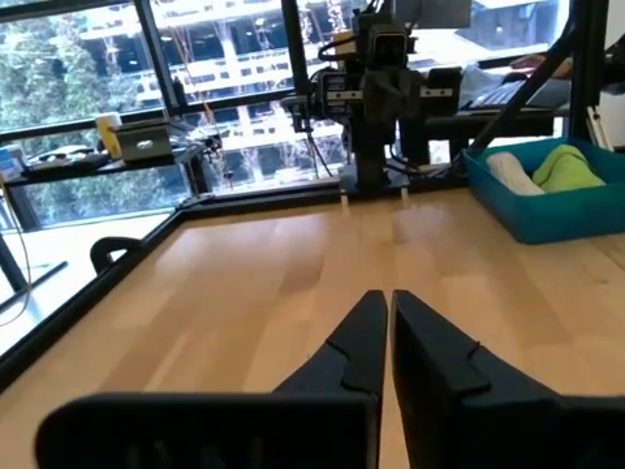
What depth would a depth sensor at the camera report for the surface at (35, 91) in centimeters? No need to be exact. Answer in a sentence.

It's roughly 333 cm from the lens.

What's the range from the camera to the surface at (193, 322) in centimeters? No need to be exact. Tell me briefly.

Roughly 48 cm from the viewpoint.

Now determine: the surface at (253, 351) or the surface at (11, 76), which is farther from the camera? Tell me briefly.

Looks like the surface at (11, 76).

